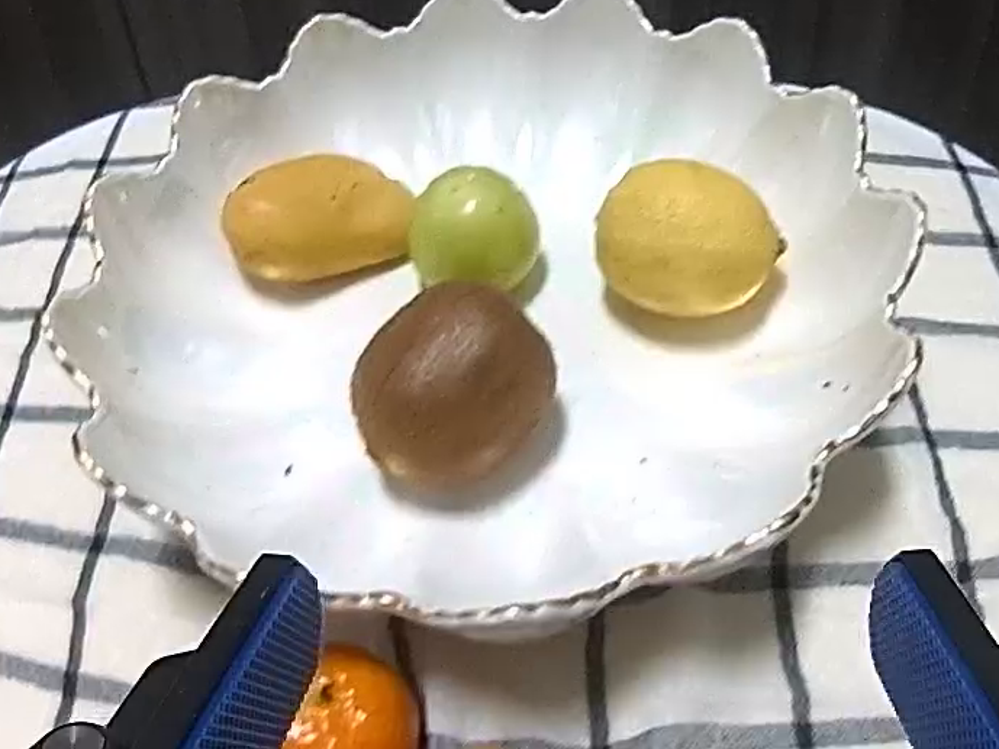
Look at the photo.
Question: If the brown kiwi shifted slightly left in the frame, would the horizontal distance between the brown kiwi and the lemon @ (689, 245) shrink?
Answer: No.

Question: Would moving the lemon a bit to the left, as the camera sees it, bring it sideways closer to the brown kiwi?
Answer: Yes.

